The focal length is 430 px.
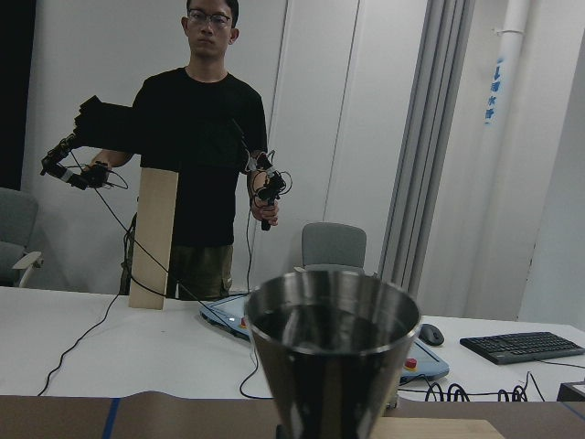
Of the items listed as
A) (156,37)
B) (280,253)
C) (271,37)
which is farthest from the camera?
(280,253)

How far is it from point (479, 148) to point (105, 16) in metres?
2.21

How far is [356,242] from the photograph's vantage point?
2602 mm

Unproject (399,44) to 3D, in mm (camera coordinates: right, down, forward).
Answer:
(659, -1094, 2619)

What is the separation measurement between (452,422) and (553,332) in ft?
3.79

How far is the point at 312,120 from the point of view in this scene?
254.9 centimetres

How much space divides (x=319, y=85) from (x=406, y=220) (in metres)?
2.05

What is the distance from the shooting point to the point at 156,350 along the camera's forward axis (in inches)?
38.42

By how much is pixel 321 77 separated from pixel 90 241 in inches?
63.67

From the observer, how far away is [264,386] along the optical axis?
90.0 centimetres

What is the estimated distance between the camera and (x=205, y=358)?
0.97 m

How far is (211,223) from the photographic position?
156.6cm

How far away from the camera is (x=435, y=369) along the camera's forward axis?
103.0 centimetres

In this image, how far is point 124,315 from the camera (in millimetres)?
1136

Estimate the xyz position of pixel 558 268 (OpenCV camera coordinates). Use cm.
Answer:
(145.2, 25.5, 232.3)

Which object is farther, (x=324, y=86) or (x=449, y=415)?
(x=324, y=86)

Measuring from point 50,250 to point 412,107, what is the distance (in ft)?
7.41

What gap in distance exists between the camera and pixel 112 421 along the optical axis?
0.56m

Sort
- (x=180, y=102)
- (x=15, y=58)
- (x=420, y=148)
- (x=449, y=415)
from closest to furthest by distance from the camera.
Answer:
(x=420, y=148) < (x=449, y=415) < (x=180, y=102) < (x=15, y=58)

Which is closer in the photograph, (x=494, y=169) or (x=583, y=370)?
(x=583, y=370)

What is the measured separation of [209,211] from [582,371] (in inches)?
50.46

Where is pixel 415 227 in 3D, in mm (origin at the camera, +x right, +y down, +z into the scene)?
(185, 8, 642)

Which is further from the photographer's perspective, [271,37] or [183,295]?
[271,37]
